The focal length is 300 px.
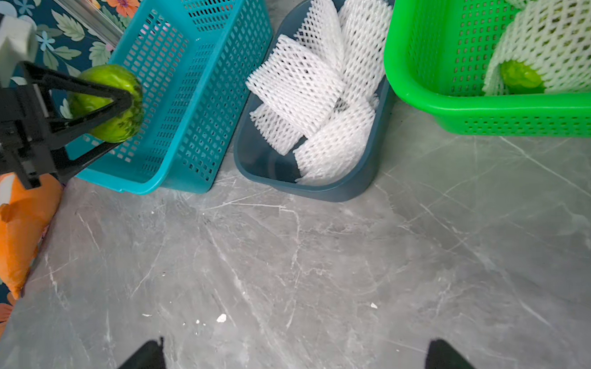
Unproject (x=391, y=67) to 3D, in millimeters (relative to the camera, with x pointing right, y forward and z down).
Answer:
(80, 254, -91)

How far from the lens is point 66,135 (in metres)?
0.25

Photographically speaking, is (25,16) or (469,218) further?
(25,16)

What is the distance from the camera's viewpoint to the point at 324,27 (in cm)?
34.7

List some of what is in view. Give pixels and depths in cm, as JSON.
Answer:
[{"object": "dark blue tray", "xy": [261, 162], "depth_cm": 37.8}]

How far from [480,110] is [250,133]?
237 millimetres

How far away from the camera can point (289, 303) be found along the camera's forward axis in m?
0.32

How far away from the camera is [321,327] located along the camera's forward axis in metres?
0.30

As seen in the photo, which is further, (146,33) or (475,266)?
(146,33)

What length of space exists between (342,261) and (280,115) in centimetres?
17.0

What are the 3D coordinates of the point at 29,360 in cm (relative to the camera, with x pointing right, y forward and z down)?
(-44.2, 47.9, 27.3)

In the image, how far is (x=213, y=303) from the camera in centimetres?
36.3

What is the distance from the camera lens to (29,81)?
0.774 ft

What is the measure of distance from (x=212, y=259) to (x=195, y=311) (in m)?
0.06

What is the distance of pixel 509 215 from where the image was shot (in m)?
0.27

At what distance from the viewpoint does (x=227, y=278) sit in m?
0.37

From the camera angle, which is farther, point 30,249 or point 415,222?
point 30,249

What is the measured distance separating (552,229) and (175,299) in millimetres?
409
